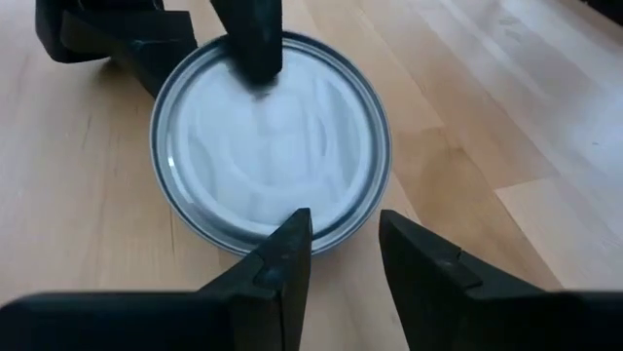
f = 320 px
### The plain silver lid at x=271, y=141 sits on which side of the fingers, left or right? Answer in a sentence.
Relative to my fingers, the plain silver lid at x=271, y=141 is on my left.

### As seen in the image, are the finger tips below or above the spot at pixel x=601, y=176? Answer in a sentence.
In the image, the finger tips are below the spot at pixel x=601, y=176.

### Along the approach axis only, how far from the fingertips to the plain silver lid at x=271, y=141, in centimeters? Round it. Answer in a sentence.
The approach depth from the fingertips to the plain silver lid at x=271, y=141 is about 2 cm.

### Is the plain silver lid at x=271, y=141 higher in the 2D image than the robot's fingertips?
Yes.

